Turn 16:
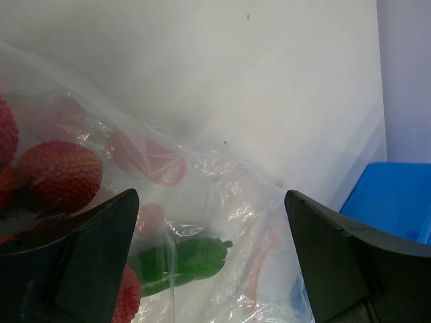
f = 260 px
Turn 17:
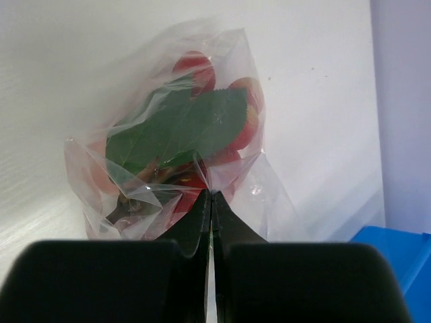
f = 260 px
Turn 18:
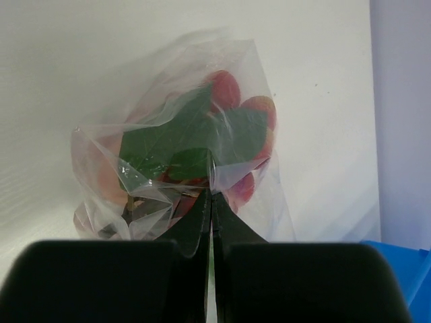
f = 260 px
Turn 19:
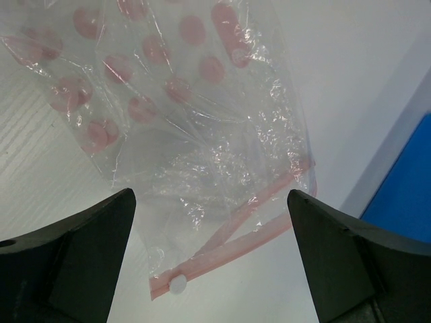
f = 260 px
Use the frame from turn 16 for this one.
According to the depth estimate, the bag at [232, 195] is 9.9 inches from the camera.
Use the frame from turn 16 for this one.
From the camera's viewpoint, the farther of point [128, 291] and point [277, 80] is point [277, 80].
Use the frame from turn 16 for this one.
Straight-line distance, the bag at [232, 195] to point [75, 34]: 6.9 inches.
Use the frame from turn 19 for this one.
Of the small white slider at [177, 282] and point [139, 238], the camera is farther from point [139, 238].
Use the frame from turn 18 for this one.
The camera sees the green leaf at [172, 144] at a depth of 6.7 inches.
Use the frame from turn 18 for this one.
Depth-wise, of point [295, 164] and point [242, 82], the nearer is point [242, 82].
